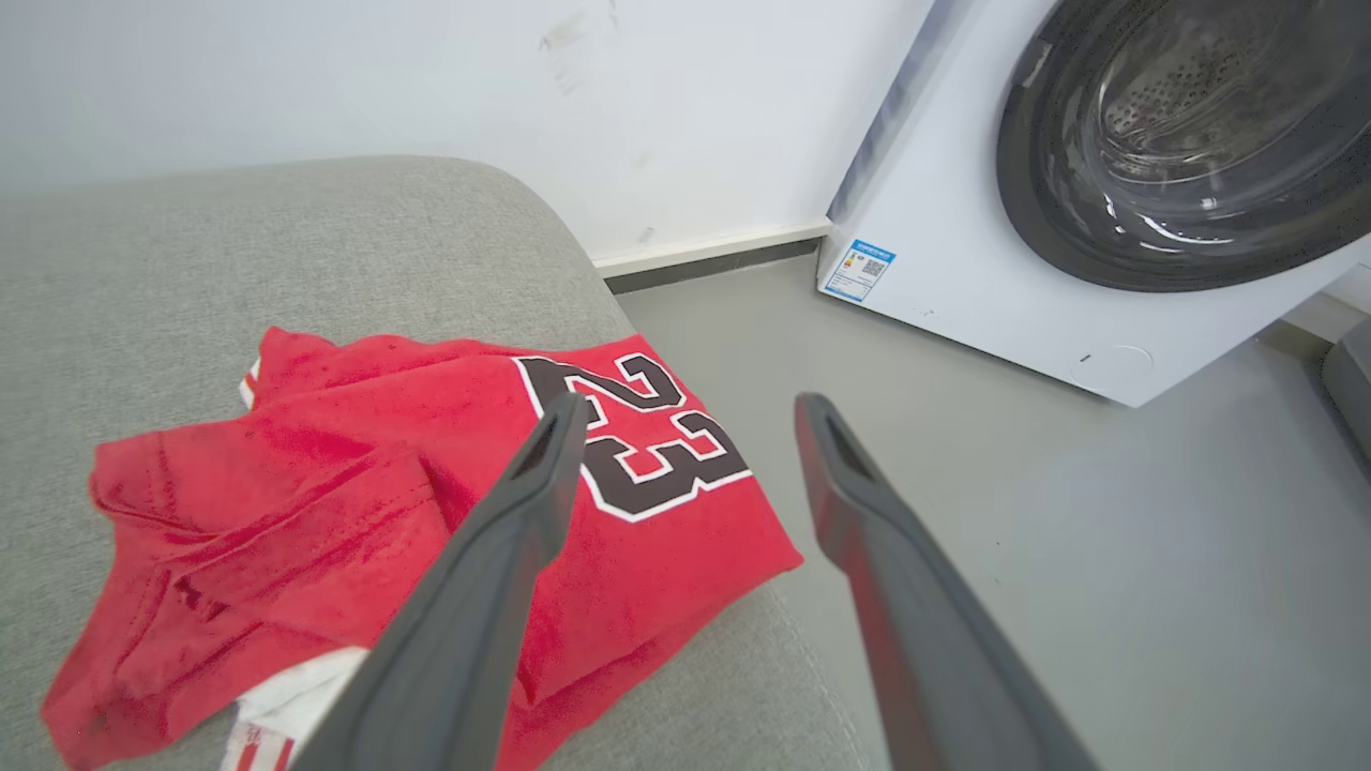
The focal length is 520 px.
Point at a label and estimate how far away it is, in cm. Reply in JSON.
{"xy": [863, 263], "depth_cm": 87.6}
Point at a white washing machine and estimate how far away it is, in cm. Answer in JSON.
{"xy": [1101, 205], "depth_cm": 67.5}
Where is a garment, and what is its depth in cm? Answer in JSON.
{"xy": [287, 510], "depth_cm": 16.0}
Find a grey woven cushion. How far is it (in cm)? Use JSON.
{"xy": [345, 250], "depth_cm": 28.8}
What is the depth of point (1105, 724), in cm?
64.3
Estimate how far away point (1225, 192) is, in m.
0.66
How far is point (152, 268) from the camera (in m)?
0.25
